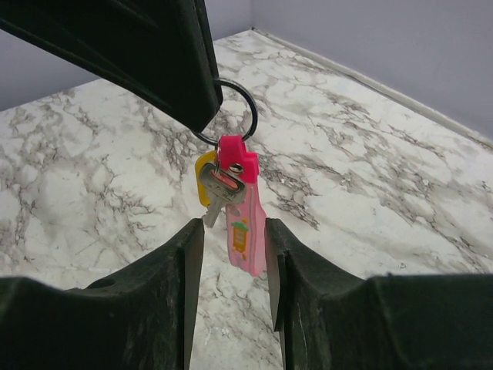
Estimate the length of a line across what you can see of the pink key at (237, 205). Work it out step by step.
Physical span ≈ 1.8 cm
Edges: (225, 207), (260, 203)
Apparent span = √((260 - 225)² + (207 - 203)²) = 35 px
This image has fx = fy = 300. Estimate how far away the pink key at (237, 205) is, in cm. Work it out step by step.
Distance from the camera = focal length × physical span / apparent span = 300 × 1.8 / 35 = 15.4 cm
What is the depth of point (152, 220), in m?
0.392
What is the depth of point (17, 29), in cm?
8.8
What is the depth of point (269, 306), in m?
0.317
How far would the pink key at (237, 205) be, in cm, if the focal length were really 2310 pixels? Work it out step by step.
Distance from the camera = focal length × physical span / apparent span = 2310 × 1.8 / 35 = 118.8 cm
